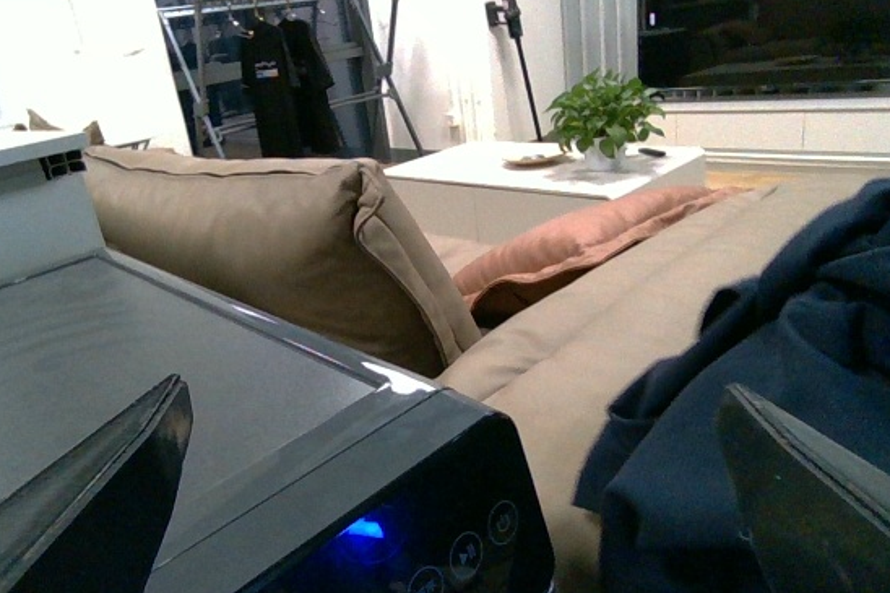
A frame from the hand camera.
- the washing machine near (x=62, y=387) observed depth: 14.6 inches
- Euclidean distance to the clothes near (x=775, y=371) from fingertips: 7.8 inches
- the washing machine near (x=62, y=387) side relative to gripper (left/right): Left
